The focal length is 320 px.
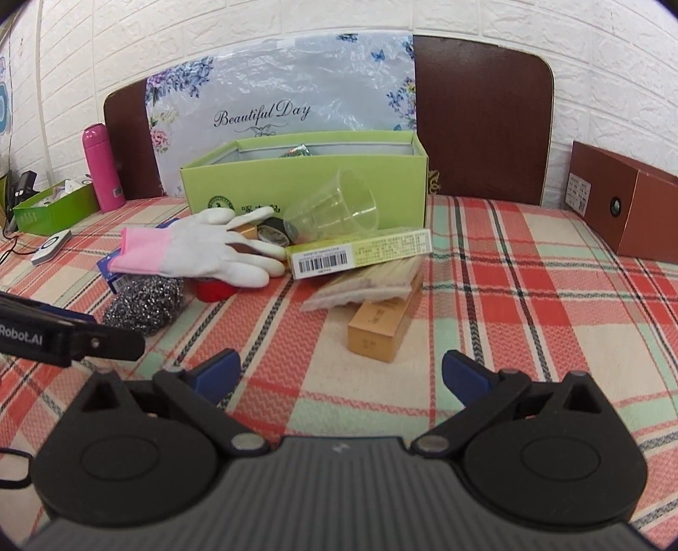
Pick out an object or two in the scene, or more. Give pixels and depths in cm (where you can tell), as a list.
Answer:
- small gold-brown carton [379, 326]: 19.4 cm
- clear plastic cup [335, 212]

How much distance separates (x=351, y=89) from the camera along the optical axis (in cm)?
39.6

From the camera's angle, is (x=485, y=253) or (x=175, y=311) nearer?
(x=175, y=311)

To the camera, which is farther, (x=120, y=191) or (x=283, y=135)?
(x=120, y=191)

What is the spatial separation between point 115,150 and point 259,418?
0.685 metres

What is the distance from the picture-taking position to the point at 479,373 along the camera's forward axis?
10.2 cm

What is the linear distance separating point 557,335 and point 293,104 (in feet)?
1.469

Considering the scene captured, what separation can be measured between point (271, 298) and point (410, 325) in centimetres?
11.4

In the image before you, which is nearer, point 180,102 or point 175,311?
point 175,311

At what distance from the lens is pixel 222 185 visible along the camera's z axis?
32.6cm

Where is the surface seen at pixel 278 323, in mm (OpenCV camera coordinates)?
(-46, 36, 232)

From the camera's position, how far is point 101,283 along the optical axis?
0.292m

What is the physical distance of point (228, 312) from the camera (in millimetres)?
243

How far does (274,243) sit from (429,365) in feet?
0.627

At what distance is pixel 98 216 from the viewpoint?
50.3cm

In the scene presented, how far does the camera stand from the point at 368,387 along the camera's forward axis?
0.183 metres

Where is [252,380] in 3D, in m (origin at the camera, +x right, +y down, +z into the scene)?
(-0.056, 0.066, 0.186)

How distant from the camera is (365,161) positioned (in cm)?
29.0
